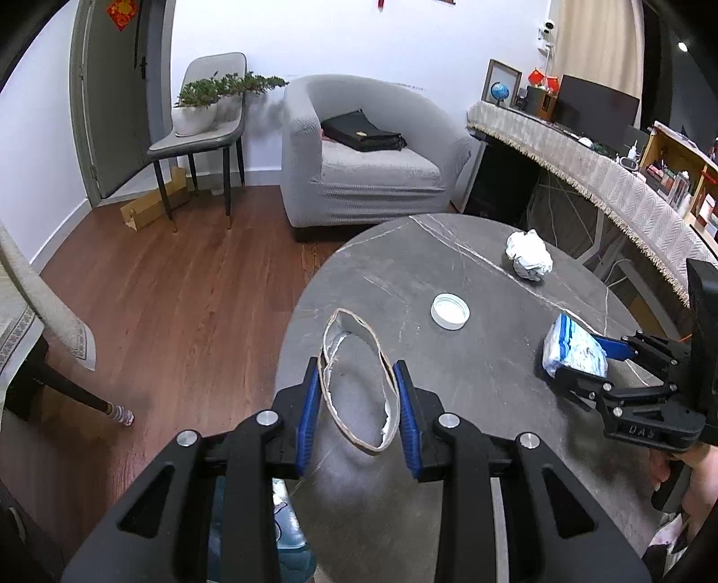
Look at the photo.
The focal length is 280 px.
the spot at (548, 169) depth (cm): 84
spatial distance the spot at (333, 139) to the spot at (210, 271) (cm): 76
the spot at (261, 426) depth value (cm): 7
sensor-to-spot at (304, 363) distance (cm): 17
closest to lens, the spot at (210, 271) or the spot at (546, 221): spot at (210, 271)
